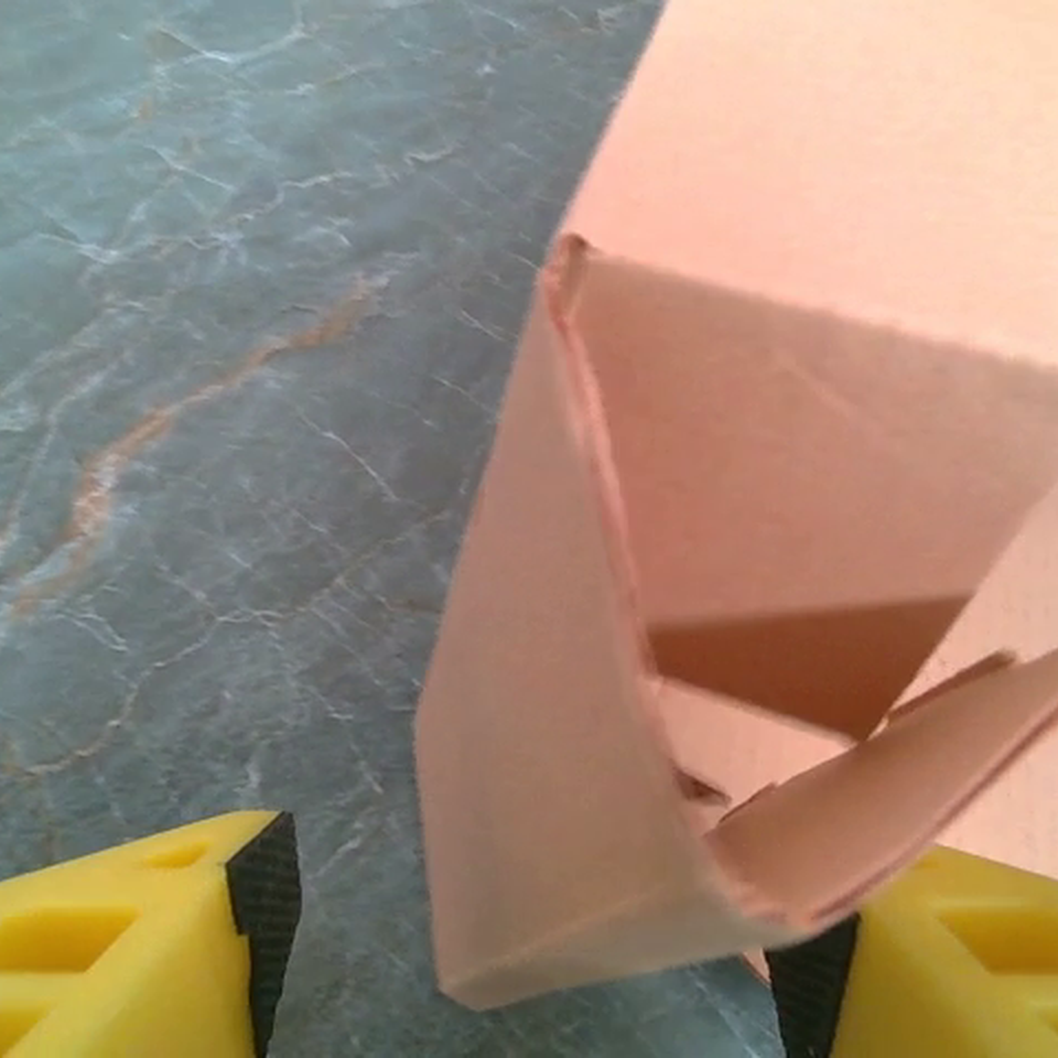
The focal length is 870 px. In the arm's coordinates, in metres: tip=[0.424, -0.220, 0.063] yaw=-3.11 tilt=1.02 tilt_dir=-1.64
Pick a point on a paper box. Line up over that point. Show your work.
Paper box: pixel (796, 289)
Spot straight below the gripper: (531, 851)
Offset right in the picture ≈ 0.009 m
Offset up in the picture ≈ 0.021 m
Picture right, in the arm's axes = (cos(yaw), sin(yaw)) = (cos(-3.11), sin(-3.11)) = (-1.000, -0.032)
Picture up, in the arm's axes = (-sin(yaw), cos(yaw)) = (0.032, -1.000)
Move = offset right * picture right + offset up * picture up = 0.009 * (-1.000, -0.032) + 0.021 * (0.032, -1.000) = (-0.008, -0.021) m
New position = tip + move = (0.424, -0.220) + (-0.008, -0.021) = (0.416, -0.241) m
Distance to move = sqrt((-0.008)^2 + (-0.021)^2) = 0.022 m
Lined up before moving (within 0.02 m)? 0.022 >= 0.02, so no
